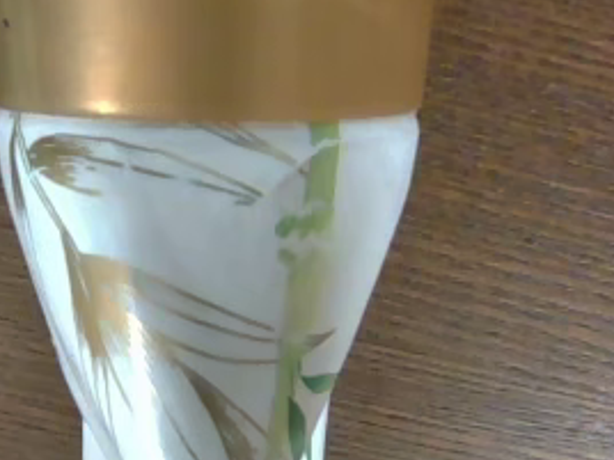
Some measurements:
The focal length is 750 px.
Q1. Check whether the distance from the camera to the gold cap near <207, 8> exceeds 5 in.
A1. no

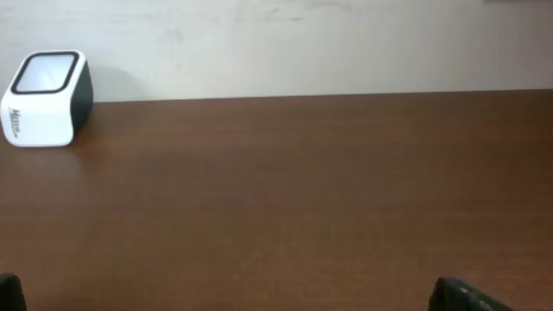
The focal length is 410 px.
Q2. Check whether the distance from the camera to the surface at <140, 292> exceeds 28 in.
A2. no

